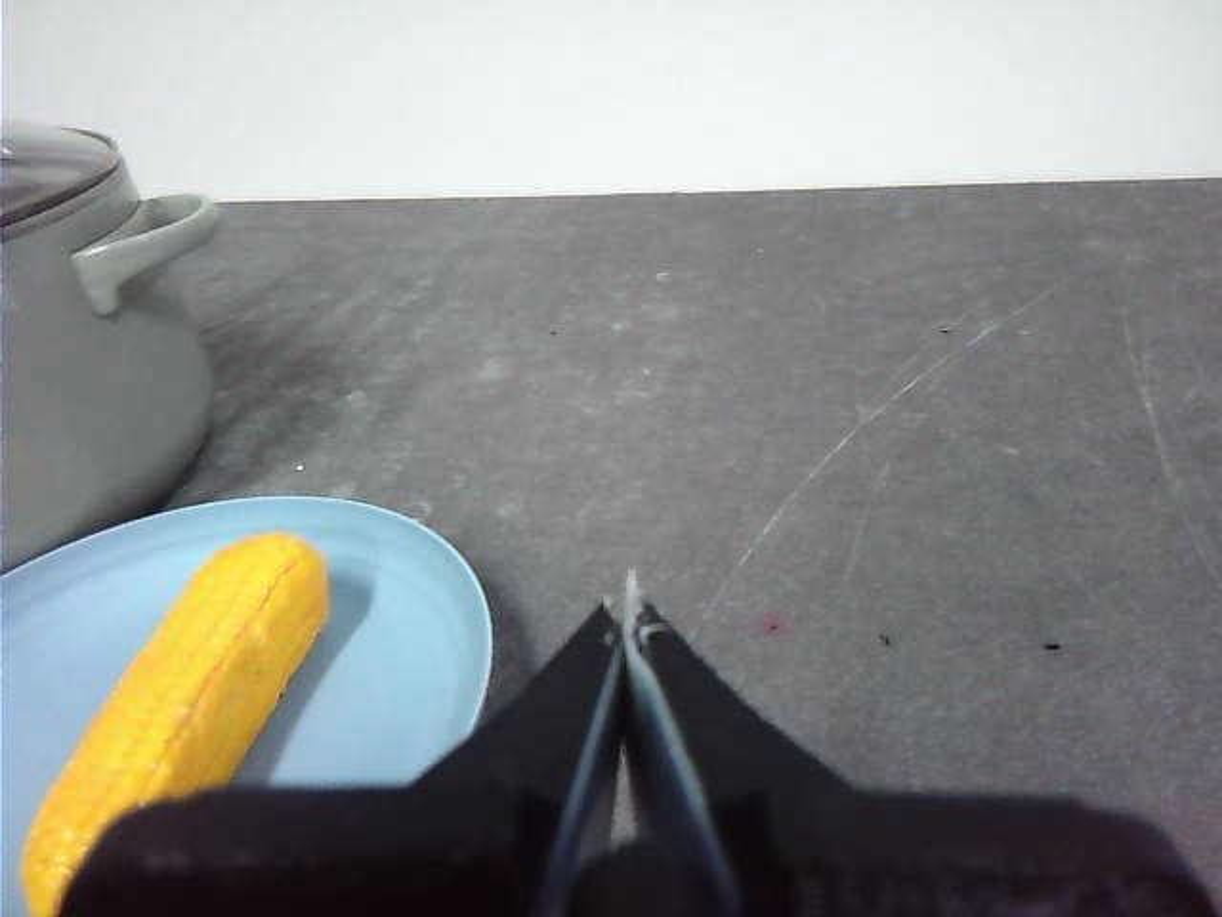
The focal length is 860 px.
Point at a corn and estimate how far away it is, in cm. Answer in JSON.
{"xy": [191, 707], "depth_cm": 23.5}
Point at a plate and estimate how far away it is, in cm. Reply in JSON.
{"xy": [392, 660], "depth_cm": 29.3}
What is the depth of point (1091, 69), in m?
0.651
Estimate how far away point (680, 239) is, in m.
0.652
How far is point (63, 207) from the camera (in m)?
0.310
